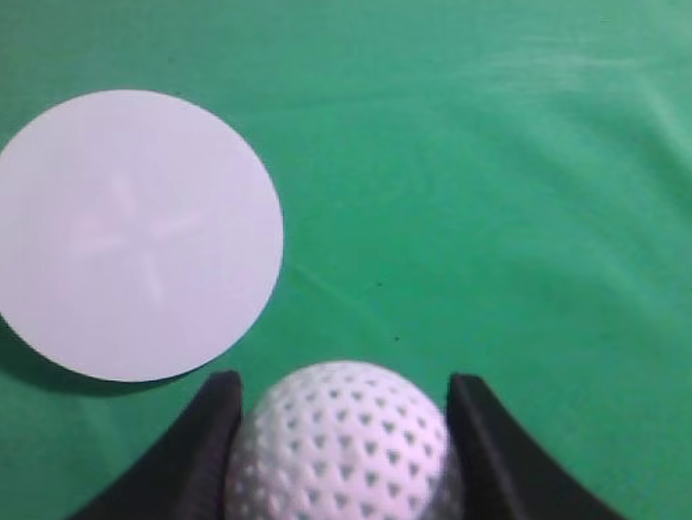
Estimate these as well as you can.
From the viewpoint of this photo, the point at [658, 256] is 287 millimetres away.
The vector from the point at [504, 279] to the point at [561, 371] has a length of 46 millimetres.
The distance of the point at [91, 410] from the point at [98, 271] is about 58 millimetres.
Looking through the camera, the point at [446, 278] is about 281 millimetres away.
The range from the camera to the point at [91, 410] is 268 millimetres.
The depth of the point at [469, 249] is 282 millimetres.
